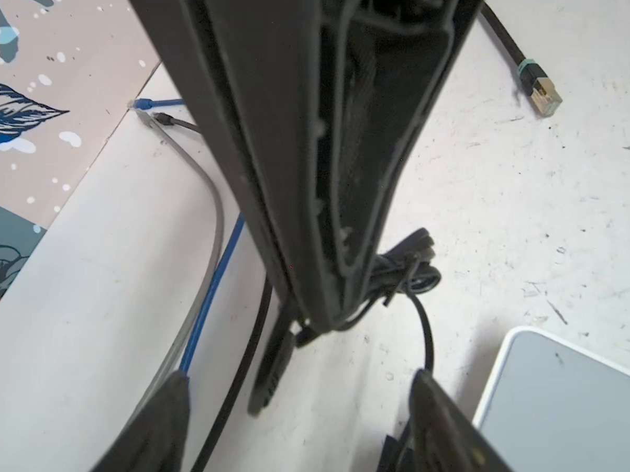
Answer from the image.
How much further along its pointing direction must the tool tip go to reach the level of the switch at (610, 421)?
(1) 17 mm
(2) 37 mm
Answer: (1) 17 mm
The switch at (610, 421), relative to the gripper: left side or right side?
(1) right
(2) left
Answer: (1) right
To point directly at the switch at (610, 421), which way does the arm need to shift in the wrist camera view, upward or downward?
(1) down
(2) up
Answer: (1) down
